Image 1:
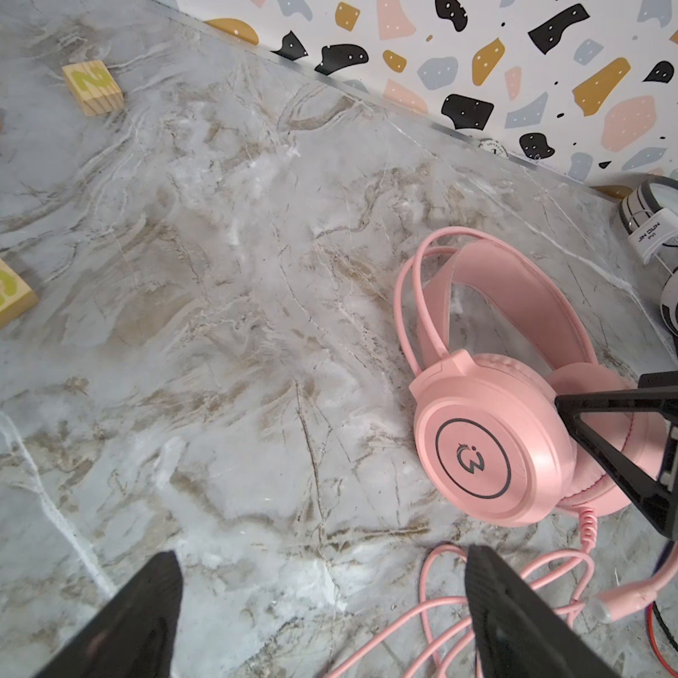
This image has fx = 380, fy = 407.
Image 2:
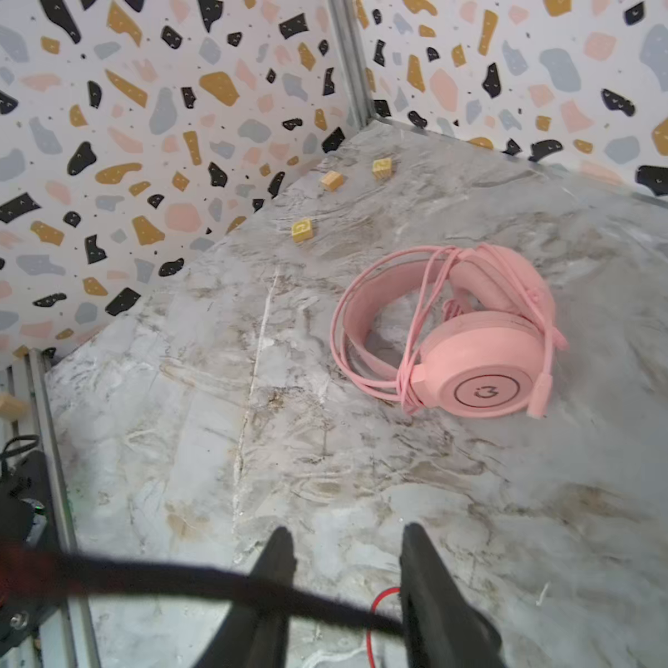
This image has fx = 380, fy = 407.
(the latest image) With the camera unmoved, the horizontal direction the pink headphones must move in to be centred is left.
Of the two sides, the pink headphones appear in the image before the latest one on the right.
